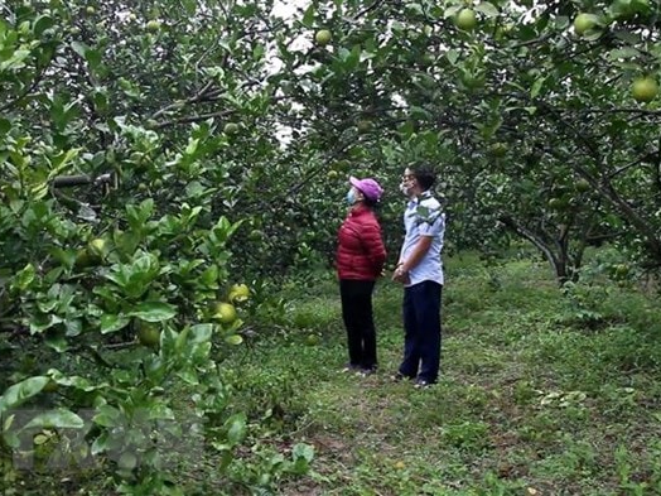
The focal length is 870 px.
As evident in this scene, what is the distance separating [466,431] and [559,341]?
214cm

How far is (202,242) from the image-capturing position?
6.50ft

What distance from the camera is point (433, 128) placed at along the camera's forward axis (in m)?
3.01

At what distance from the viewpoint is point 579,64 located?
290cm

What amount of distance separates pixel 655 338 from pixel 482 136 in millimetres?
3540

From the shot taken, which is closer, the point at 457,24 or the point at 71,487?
the point at 457,24

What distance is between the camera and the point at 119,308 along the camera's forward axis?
1.64 meters

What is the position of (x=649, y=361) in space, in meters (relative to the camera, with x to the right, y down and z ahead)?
(1.91, 0.68, 5.23)

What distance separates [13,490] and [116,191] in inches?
54.9

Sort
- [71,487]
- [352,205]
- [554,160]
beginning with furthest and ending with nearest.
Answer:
[352,205] > [554,160] > [71,487]

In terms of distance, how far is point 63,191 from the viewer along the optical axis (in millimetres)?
2328

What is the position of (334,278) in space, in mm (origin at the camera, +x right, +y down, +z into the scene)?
(49, 340, 9730)

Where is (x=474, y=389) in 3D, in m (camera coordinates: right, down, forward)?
(0.79, 0.78, 4.79)

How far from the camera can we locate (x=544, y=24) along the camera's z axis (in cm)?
265

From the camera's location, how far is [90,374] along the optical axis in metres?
1.88

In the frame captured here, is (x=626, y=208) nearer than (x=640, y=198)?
Yes

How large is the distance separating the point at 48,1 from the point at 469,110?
5.95ft

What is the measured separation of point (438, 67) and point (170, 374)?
174 centimetres

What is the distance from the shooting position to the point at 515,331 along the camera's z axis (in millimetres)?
6597

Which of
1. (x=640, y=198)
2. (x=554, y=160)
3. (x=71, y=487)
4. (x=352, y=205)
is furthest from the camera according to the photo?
(x=352, y=205)

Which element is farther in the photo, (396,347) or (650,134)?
(396,347)

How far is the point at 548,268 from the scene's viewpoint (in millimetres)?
11311

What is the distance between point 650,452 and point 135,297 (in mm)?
2822
